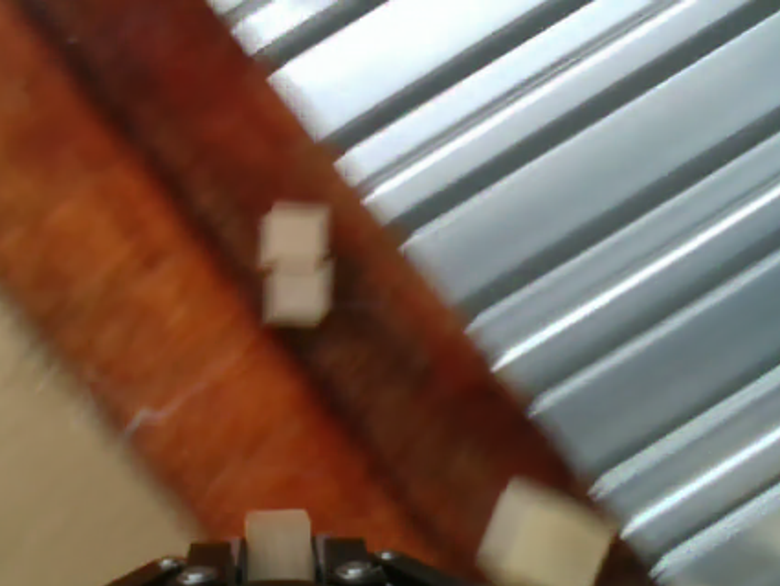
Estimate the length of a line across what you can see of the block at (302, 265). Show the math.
True size ≈ 2.6 cm
Edges: (259, 265), (331, 265)
Apparent size = 331 - 259 = 72 px
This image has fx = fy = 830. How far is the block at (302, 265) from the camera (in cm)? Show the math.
Distance from the camera = focal length · true size / apparent size = 830 · 2.6 / 72 = 30.0 cm
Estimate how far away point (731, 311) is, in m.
0.32
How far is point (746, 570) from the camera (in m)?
0.32
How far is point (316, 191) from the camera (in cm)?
31.0
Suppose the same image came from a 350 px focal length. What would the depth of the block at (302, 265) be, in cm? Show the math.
Distance from the camera = focal length · true size / apparent size = 350 · 2.6 / 72 = 12.6 cm
